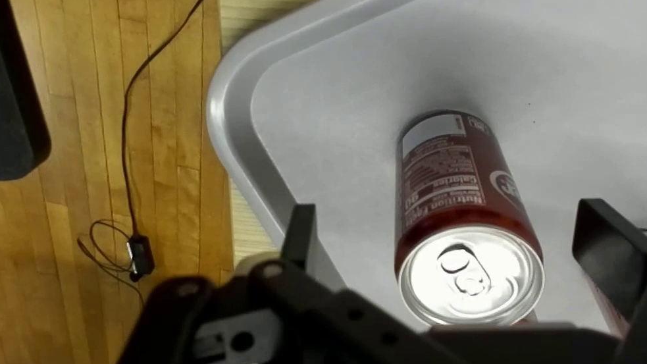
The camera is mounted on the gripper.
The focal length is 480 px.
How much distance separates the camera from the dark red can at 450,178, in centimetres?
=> That's 19.3 cm.
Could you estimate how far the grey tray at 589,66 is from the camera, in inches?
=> I'd say 9.1 in.
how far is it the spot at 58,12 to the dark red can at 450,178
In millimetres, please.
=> Looks like 1068 mm.
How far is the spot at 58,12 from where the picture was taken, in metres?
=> That's 1.015 m.
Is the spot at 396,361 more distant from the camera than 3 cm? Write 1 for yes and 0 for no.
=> 1
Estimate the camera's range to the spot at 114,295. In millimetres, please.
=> Roughly 1412 mm from the viewpoint.
